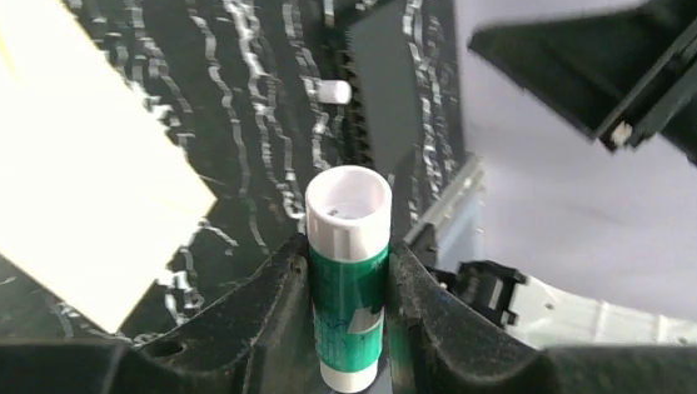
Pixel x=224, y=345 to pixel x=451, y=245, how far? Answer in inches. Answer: roughly 30 inches
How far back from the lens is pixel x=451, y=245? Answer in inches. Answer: Close to 32 inches.
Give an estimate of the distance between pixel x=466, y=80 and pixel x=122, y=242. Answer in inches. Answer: approx 23 inches
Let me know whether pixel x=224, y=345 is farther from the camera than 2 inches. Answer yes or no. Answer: Yes
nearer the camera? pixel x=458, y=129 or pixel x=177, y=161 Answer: Pixel x=177, y=161, it seems.
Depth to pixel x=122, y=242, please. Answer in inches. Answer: Around 13 inches.
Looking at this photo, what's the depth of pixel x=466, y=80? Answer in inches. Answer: That's 31 inches.
